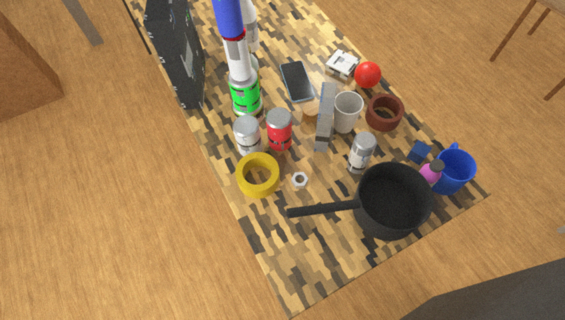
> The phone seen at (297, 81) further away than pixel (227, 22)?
Yep
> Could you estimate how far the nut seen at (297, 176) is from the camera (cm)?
Approximately 88.1 cm
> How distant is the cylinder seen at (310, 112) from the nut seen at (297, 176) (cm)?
Approximately 19.5 cm
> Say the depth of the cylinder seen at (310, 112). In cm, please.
Approximately 95.0 cm
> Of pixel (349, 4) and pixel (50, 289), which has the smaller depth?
Pixel (50, 289)
